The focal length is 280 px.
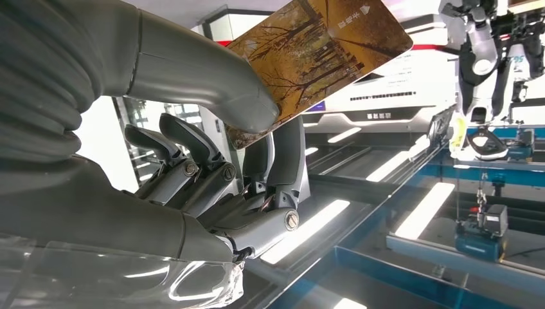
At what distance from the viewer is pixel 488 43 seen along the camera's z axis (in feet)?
5.003

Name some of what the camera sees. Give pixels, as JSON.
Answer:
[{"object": "card", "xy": [315, 54]}]

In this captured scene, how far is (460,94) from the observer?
5.805 feet

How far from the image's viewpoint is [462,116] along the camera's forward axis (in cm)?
175.4

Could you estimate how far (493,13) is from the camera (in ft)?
5.105

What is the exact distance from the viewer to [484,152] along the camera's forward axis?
1902 mm
